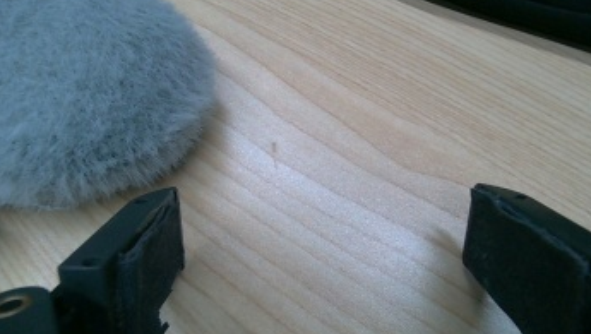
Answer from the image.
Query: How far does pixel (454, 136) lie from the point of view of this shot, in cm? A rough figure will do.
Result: 13 cm from the camera.
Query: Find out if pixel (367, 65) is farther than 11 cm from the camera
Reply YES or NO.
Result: YES
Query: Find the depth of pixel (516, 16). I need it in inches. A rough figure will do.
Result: Maybe 6 in.
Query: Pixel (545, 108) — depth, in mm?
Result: 131 mm, roughly.
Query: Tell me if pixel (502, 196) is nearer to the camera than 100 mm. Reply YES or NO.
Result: YES
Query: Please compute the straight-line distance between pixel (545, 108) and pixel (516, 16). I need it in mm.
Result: Straight line: 42 mm.
